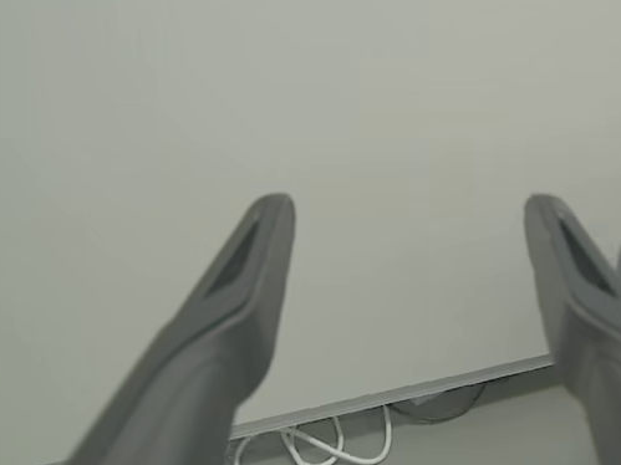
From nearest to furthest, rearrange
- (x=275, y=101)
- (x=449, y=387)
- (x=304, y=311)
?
1. (x=275, y=101)
2. (x=304, y=311)
3. (x=449, y=387)

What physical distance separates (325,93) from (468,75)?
15.5cm

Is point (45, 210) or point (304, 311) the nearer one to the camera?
point (45, 210)

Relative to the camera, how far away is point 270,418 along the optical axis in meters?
0.762

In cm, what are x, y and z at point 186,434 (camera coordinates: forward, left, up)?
(7.4, 1.3, -2.2)

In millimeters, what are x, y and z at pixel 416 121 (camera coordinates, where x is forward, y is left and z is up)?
(631, -112, 118)

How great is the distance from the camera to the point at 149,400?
75 millimetres

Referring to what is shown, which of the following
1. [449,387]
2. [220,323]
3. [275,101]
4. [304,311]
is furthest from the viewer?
[449,387]

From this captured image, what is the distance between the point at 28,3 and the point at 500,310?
0.600m

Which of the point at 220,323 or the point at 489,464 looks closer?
the point at 220,323

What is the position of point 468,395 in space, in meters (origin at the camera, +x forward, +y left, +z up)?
(0.862, -0.225, -0.232)

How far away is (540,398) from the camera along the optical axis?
853 millimetres

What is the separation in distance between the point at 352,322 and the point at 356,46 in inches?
12.56

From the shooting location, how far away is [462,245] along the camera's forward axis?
707 millimetres

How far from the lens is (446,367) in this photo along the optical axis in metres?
0.782

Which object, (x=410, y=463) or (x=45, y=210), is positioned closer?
(x=45, y=210)

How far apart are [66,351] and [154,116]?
0.860 ft

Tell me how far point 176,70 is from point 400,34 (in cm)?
21.4

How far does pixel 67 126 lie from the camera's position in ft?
1.908

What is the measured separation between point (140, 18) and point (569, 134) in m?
0.471

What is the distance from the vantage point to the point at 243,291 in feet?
0.285

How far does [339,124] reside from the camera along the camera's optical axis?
0.619m

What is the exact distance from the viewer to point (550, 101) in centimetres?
64.6
